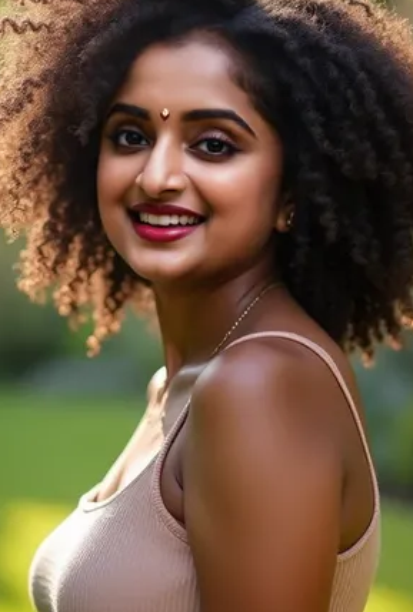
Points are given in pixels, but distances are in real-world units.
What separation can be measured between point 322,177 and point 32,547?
5.55 meters

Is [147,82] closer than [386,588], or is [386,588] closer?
[147,82]

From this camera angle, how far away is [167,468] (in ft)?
5.88

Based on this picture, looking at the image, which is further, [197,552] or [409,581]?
[409,581]

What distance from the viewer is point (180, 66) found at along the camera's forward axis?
198 cm

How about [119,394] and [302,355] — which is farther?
[119,394]

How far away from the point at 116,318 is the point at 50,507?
5.74m

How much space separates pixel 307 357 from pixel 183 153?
361 millimetres

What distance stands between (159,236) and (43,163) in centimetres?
55

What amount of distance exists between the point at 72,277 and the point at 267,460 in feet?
3.67

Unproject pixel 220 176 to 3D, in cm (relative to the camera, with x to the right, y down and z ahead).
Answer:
(2, -17, 194)

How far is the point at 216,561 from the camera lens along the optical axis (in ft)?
5.42

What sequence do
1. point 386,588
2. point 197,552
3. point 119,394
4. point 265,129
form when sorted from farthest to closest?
point 119,394, point 386,588, point 265,129, point 197,552

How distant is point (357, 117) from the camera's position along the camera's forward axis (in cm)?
207

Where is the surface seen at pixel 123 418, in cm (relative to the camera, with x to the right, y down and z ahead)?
(-70, 96, 1231)

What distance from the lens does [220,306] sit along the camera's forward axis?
2024 millimetres

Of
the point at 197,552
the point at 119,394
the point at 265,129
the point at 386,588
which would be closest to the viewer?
the point at 197,552

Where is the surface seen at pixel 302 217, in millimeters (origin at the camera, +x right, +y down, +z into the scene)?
(133, -123, 2023)

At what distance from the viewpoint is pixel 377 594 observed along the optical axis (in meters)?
6.43

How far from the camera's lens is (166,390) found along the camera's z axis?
7.05 ft

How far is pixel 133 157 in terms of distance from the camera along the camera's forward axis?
2.01 m

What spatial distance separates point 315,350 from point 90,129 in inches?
22.6

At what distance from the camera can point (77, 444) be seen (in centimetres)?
1080
